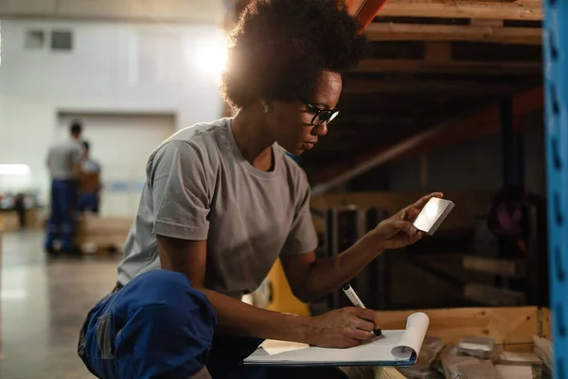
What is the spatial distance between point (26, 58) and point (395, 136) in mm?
11453

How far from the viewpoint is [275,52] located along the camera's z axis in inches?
58.7

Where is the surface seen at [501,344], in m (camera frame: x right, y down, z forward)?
(0.84, 0.60, 2.05)

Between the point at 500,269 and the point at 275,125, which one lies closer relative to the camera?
the point at 275,125

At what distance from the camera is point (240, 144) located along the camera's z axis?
1.66 metres

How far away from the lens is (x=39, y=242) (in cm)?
1062

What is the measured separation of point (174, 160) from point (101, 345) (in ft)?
1.68

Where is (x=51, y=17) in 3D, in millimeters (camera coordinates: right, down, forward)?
(-5871, -4340, 13484)

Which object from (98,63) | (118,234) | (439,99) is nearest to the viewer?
(439,99)

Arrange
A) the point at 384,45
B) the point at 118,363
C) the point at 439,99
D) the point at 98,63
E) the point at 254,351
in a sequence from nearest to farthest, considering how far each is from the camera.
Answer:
the point at 118,363, the point at 254,351, the point at 384,45, the point at 439,99, the point at 98,63

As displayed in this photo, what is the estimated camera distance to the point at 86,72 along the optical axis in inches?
535

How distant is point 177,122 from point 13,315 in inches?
406

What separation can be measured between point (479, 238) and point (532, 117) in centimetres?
202

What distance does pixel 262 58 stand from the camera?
1515mm

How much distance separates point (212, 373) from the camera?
61.7 inches

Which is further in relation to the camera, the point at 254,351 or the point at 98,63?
the point at 98,63

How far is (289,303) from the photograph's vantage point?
3.18 metres

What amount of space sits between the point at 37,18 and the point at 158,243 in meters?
14.1

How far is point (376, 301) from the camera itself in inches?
118

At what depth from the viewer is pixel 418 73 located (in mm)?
3305

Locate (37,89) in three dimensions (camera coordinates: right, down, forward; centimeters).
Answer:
(-622, -252, 1347)

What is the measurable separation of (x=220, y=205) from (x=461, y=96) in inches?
112

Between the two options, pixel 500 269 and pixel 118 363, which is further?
pixel 500 269
